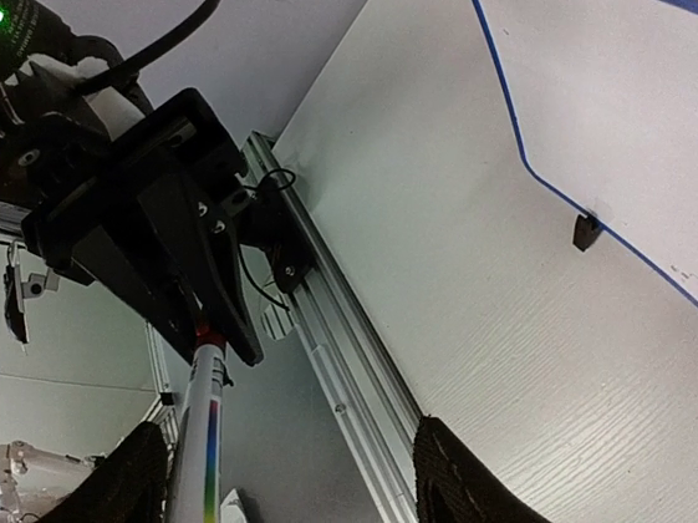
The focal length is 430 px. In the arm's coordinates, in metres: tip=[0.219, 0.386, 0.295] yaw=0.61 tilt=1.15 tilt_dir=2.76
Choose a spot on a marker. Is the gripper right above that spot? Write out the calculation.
Marker: at (202, 448)
Where the gripper would land: (588, 381)
Gap right in the picture ≈ -0.010 m
Gap up in the picture ≈ -0.002 m
Picture right, in the arm's axes = (cos(yaw), sin(yaw)) = (cos(0.61), sin(0.61)) = (0.820, 0.573)
Picture up, in the arm's axes = (-sin(yaw), cos(yaw)) = (-0.573, 0.820)
Move = gap right × picture right + gap up × picture up = -0.010 × (0.820, 0.573) + (-0.002) × (-0.573, 0.820) = (-0.007, -0.007) m
Goal = tip + move = (0.219, 0.386) + (-0.007, -0.007) = (0.212, 0.379) m
Distance to move = √((-0.007)² + (-0.007)²) = 0.010 m
Lined up (within 0.02 m)? 0.010 < 0.02, so yes
